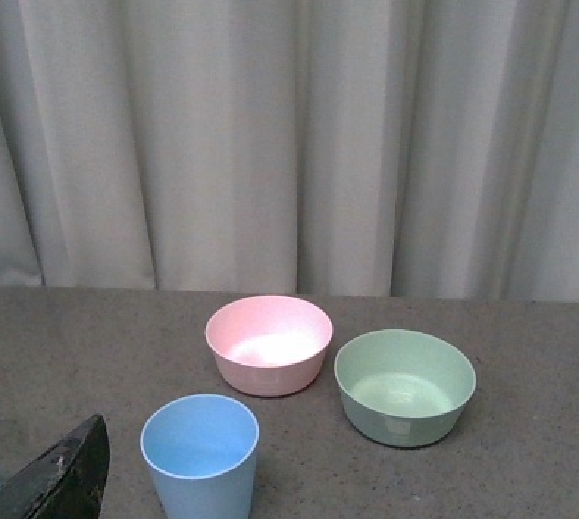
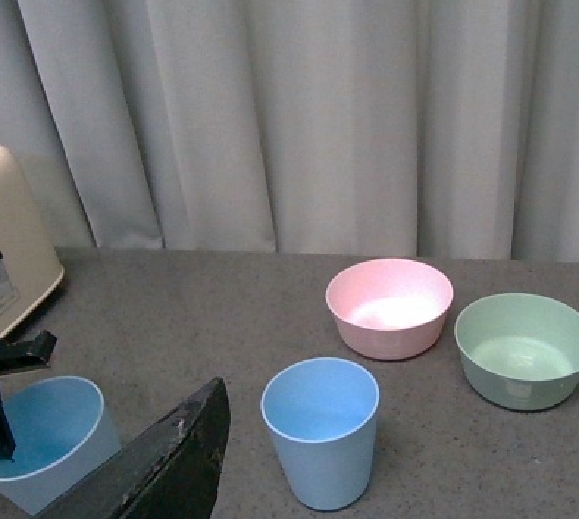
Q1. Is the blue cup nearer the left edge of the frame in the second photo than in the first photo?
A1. no

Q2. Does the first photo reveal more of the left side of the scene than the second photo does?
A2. no

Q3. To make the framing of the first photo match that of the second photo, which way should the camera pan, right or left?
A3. left

